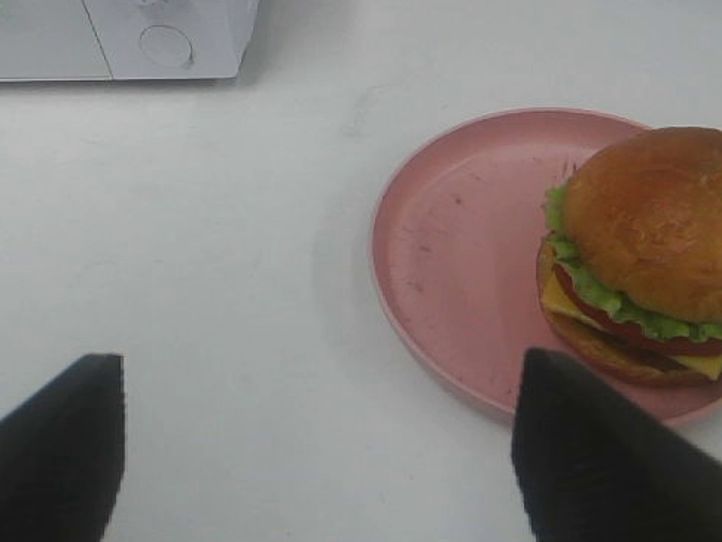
Pushed sideways the long way to the frame's border, which border does the burger @ (667, 255) hit, left or right? left
Which of the gripper's sides, left or right, faces the round button @ (164, 43) from the wrist camera's view? left
If the round button @ (164, 43) stays put and the burger @ (667, 255) is nudged so they touch, which way is the burger @ (667, 255) nudged, left or right, as the camera sees it? left
If the two were slid sideways, each keeping its distance from the camera, until they overlapped in the picture, which of the burger @ (667, 255) or the round button @ (164, 43) would be partly hidden? the round button
With a dark bar growing down from the image's top, would the burger @ (667, 255) stay uncovered longer than the round button @ (164, 43)? yes
